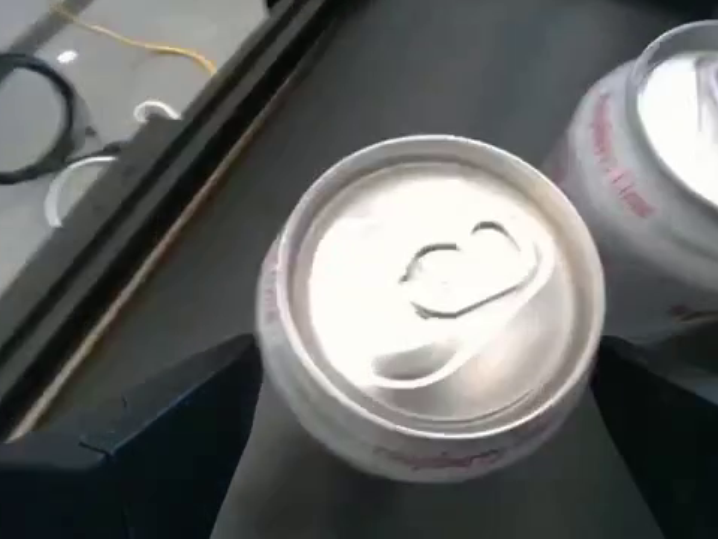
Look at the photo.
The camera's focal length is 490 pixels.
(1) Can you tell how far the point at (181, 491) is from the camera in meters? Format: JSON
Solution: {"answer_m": 0.077}
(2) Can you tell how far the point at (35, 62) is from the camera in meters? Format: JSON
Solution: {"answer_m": 1.260}
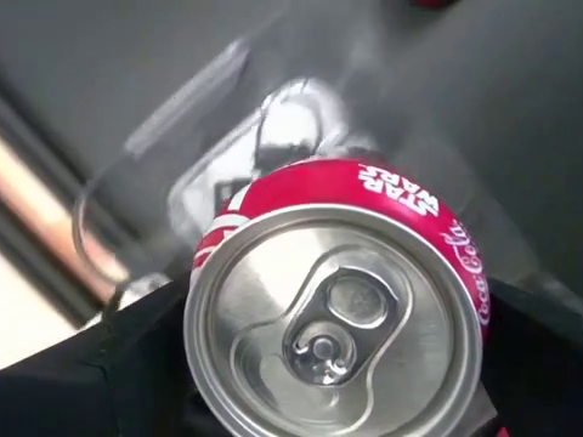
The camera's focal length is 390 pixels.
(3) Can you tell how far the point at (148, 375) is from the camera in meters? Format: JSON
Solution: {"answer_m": 0.076}
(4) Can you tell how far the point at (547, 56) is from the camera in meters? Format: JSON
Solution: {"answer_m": 0.277}
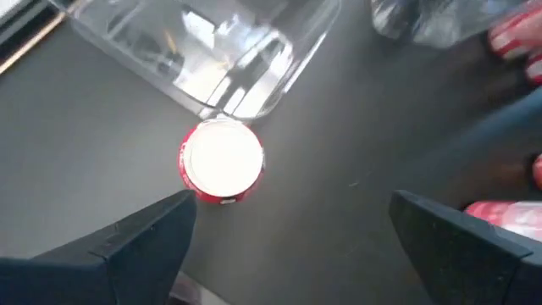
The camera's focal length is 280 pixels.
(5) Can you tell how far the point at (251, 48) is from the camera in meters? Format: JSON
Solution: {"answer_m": 0.329}
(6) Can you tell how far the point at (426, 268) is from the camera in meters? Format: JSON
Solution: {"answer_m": 0.086}
